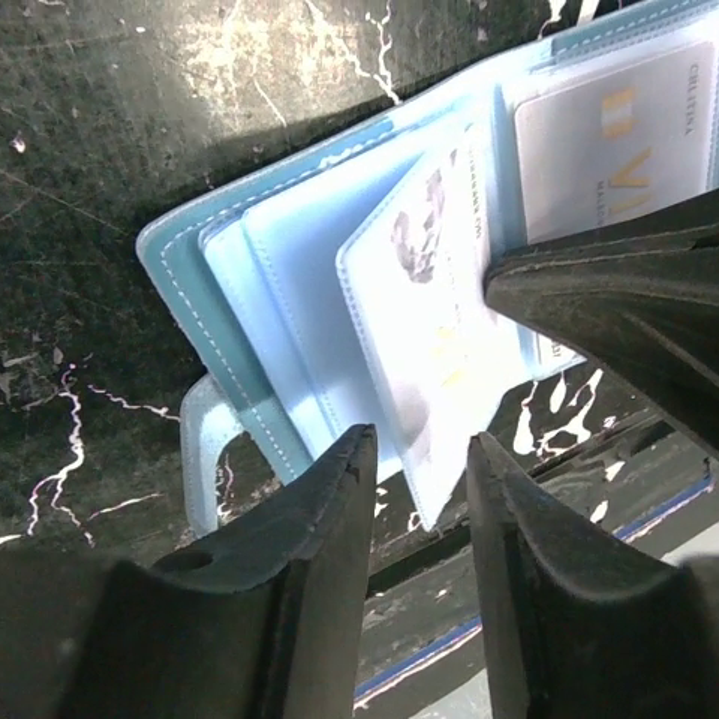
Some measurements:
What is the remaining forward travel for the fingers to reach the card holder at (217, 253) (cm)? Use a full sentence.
Ignoring sideways offset, the card holder at (217, 253) is ahead of the fingertips along the gripper's pointing direction by 2.1 centimeters.
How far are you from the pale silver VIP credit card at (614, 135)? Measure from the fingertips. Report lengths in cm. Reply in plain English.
Straight-line range from the fingertips to the pale silver VIP credit card at (614, 135): 9.4 centimeters.
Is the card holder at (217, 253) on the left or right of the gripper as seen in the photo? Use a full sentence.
The card holder at (217, 253) is positioned to the gripper's left.
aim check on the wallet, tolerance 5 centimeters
Yes
